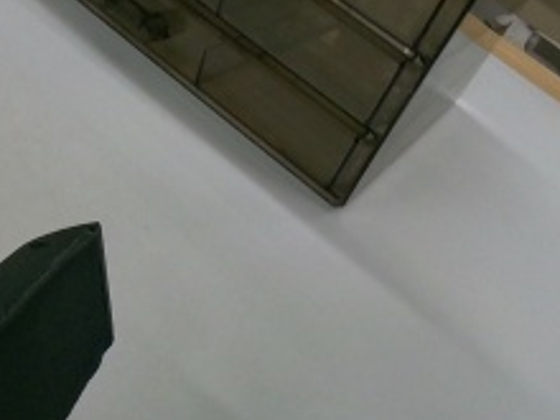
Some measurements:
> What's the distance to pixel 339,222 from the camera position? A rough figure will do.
Approximately 22 centimeters.
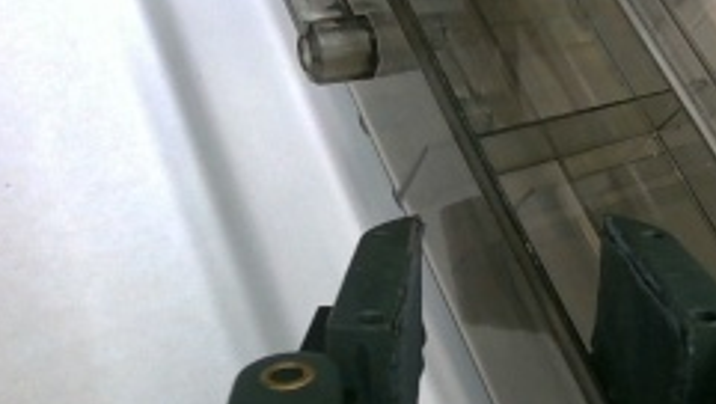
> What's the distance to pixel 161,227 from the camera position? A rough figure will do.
Approximately 18 centimeters.
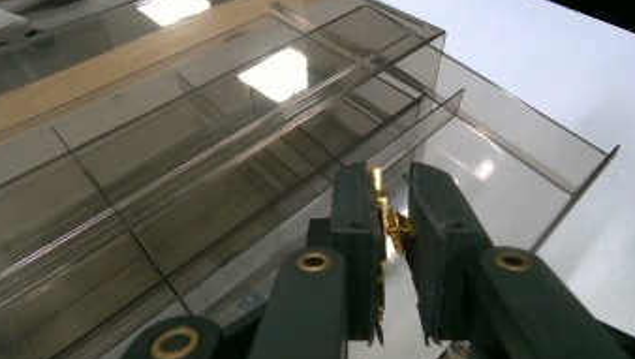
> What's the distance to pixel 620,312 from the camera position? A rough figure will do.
Approximately 20 centimeters.
